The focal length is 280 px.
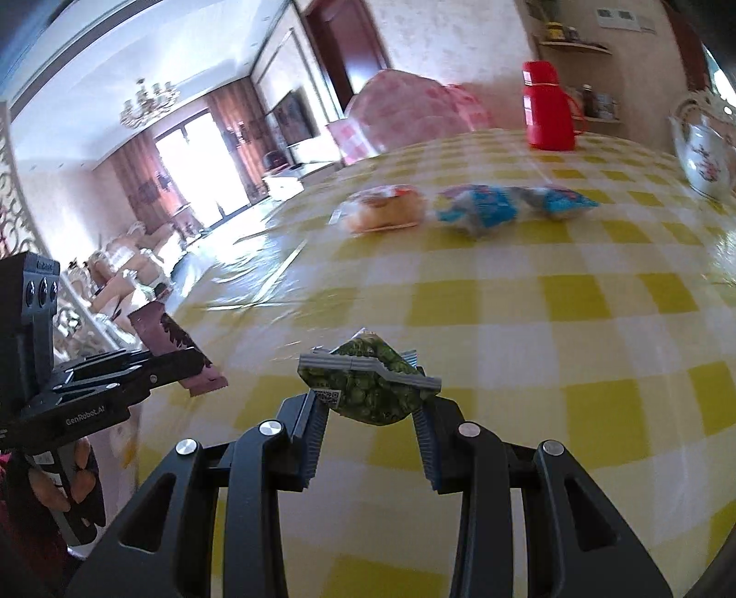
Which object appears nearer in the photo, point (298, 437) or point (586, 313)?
point (298, 437)

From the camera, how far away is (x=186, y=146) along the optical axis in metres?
3.598

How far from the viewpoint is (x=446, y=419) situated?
0.083 meters

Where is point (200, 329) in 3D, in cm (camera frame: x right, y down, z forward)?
(-22.1, 3.0, 32.6)

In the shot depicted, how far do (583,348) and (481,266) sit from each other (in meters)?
0.127

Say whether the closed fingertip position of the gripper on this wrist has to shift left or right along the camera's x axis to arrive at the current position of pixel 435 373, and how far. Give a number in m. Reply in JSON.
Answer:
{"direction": "right", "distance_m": 0.043}

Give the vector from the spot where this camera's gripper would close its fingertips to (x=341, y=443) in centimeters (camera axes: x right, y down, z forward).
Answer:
(-1.9, 4.9, 3.3)

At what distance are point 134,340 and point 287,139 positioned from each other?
3.517m

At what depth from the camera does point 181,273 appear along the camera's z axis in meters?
3.258

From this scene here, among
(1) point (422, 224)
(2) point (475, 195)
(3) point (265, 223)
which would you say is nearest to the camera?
(2) point (475, 195)

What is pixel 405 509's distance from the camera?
0.394 ft

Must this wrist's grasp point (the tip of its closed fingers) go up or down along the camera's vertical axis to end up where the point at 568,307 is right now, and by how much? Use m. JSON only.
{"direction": "up", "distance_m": 0.035}

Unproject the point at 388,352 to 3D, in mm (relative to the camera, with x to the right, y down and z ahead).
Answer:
(6, 16, 96)

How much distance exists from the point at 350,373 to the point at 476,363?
0.393ft

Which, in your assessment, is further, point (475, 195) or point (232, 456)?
point (475, 195)

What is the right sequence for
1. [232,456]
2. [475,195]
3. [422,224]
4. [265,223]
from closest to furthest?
[232,456] < [475,195] < [422,224] < [265,223]

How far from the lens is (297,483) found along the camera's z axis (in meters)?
0.063

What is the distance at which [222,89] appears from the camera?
11.170 ft

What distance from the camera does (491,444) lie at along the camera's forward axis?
67 mm

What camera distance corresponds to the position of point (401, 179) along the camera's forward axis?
54.2cm

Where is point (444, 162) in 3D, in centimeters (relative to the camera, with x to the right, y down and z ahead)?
(17.4, -33.3, 57.8)

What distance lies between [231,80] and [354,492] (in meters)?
5.683

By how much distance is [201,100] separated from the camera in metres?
3.327

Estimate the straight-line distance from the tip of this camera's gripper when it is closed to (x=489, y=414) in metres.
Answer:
0.077

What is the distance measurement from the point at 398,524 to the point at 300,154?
14.313 feet

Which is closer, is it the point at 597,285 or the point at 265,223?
the point at 597,285

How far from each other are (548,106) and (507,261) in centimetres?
54.4
